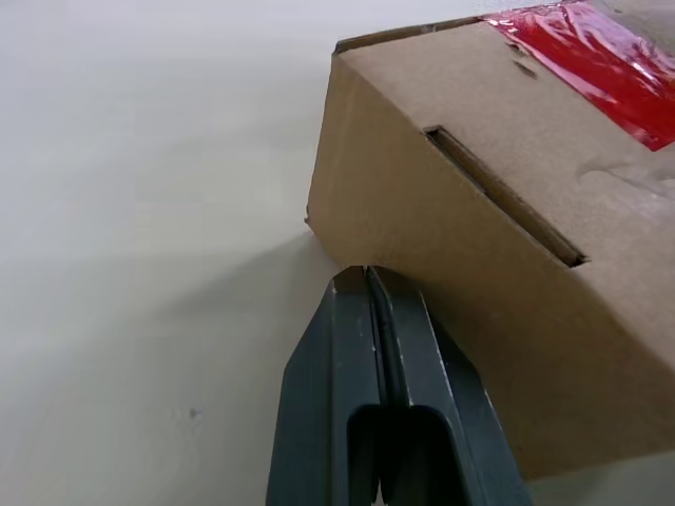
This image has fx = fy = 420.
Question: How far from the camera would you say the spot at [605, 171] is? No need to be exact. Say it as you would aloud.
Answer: seventy-six millimetres

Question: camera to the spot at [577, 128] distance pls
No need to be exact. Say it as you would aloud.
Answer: eighty-two millimetres

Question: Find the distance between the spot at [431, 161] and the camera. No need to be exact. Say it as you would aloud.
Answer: seventy-four millimetres

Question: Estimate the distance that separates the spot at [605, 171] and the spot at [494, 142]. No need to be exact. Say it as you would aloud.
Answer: twenty-two millimetres

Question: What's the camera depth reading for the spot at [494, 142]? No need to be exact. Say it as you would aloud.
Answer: seventy-five millimetres

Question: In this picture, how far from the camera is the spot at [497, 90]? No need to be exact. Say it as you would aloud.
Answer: eighty-four millimetres

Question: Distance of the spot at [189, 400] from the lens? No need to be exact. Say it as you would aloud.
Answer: ninety-five millimetres

